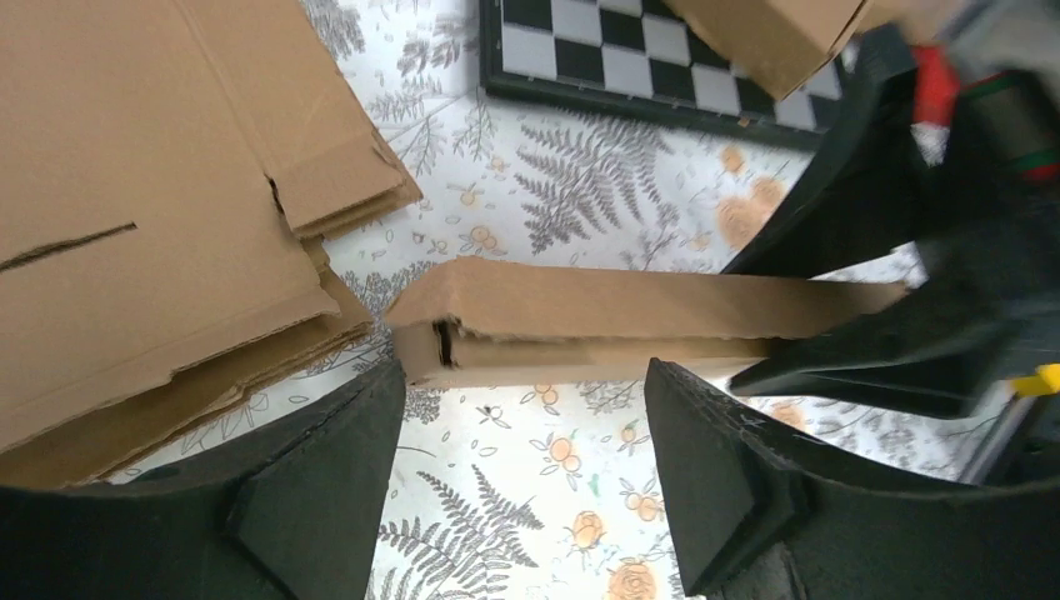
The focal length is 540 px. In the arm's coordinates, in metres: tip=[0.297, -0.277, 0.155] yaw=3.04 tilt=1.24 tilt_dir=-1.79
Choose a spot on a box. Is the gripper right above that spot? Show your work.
Box: pixel (498, 324)
Spot straight below the gripper: (441, 433)
Offset right in the image ≈ -0.008 m (measured parallel to the ground, though from here the point appears right of the landing spot)
Offset up in the image ≈ 0.013 m
Image right, in the arm's axes = (cos(yaw), sin(yaw)) = (cos(3.04), sin(3.04)) = (-0.995, 0.101)
Image up, in the arm's axes = (-sin(yaw), cos(yaw)) = (-0.101, -0.995)
Move = offset right · image right + offset up · image up = -0.008 · (-0.995, 0.101) + 0.013 · (-0.101, -0.995) = (0.007, -0.014) m
Target = tip + move = (0.297, -0.277) + (0.007, -0.014) = (0.304, -0.291) m
Distance to move = √(0.007² + (-0.014)²) = 0.016 m
Lined up (within 0.02 m)? 0.016 < 0.02, so yes
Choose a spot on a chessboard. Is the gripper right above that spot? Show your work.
Chessboard: pixel (590, 55)
Spot straight below the gripper: (441, 433)
Offset right in the image ≈ 0.082 m
Offset up in the image ≈ 0.251 m
Image right, in the arm's axes = (cos(yaw), sin(yaw)) = (cos(3.04), sin(3.04)) = (-0.995, 0.101)
Image up, in the arm's axes = (-sin(yaw), cos(yaw)) = (-0.101, -0.995)
Move = offset right · image right + offset up · image up = 0.082 · (-0.995, 0.101) + 0.251 · (-0.101, -0.995) = (-0.107, -0.241) m
Target = tip + move = (0.297, -0.277) + (-0.107, -0.241) = (0.190, -0.518) m
Distance to move = √((-0.107)² + (-0.241)²) = 0.264 m
Lined up (within 0.02 m)? 0.264 ≥ 0.02, so no
